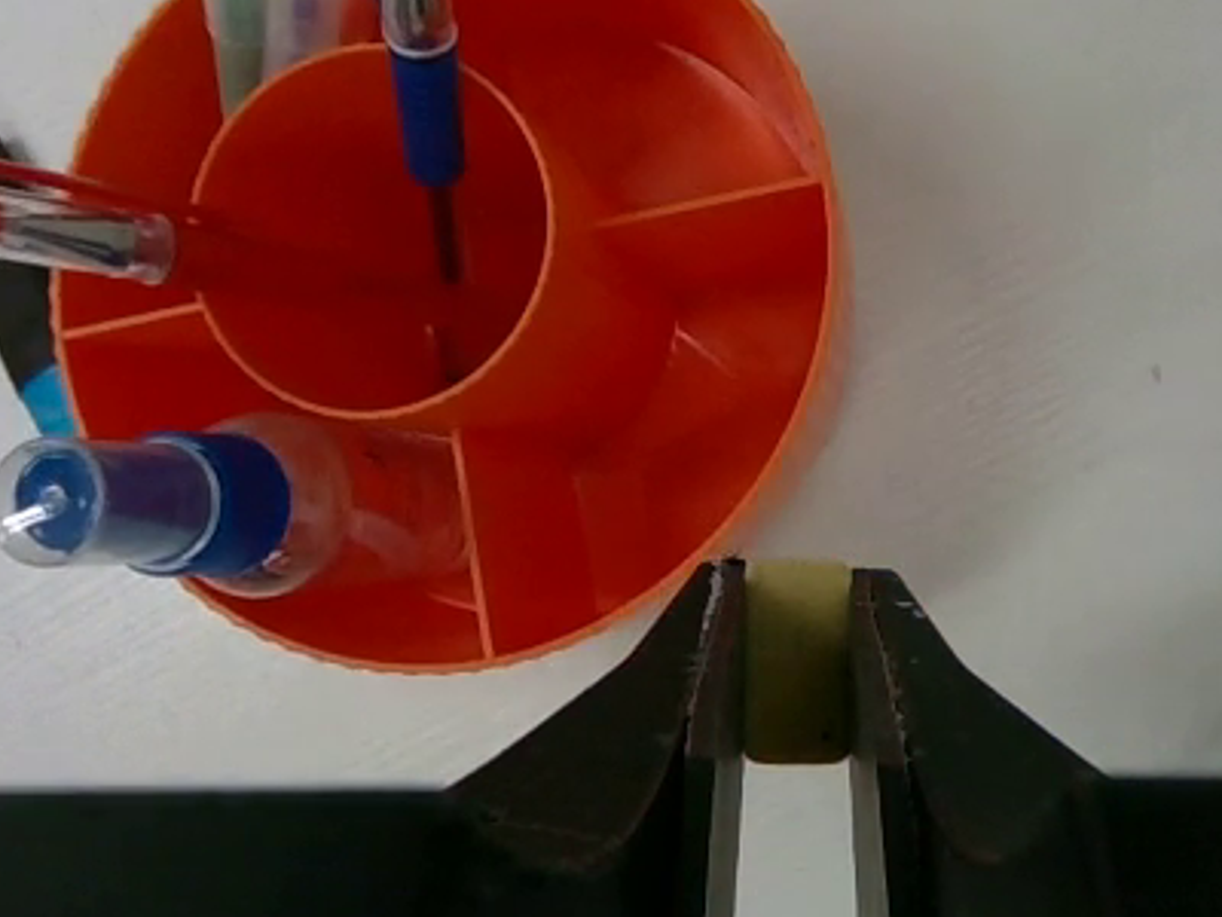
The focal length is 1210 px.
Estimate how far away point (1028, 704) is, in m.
0.29
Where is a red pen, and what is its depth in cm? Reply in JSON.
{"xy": [44, 224], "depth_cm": 16.7}
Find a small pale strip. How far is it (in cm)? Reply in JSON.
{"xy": [798, 661], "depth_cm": 13.2}
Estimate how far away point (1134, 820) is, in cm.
3.4
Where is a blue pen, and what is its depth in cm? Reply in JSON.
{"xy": [413, 7], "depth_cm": 17.3}
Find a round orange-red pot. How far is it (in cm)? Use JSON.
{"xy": [456, 279], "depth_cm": 23.5}
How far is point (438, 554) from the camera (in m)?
0.24
